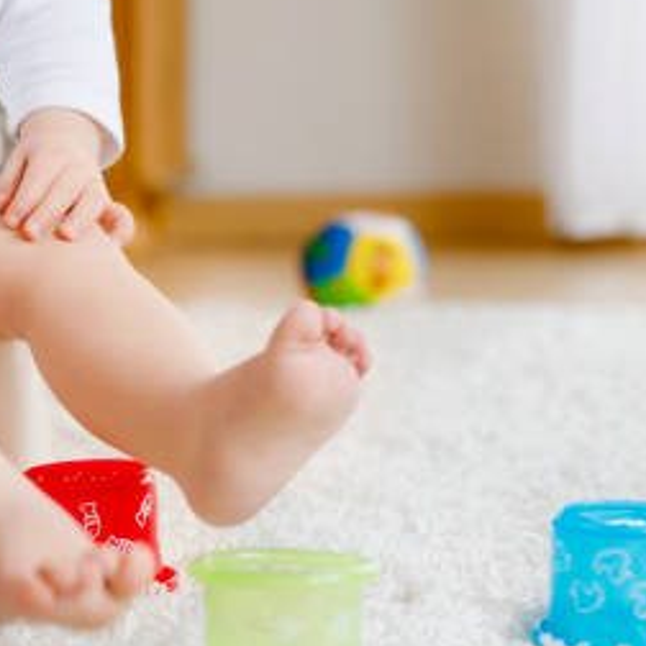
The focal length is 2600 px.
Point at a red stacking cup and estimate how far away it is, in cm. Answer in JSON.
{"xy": [108, 503], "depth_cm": 124.9}
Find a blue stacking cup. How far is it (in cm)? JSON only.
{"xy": [621, 580], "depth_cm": 111.6}
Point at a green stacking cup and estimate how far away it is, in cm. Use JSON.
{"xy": [280, 624], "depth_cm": 106.2}
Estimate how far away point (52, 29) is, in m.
1.41
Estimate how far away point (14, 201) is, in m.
1.30
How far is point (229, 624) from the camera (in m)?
1.07
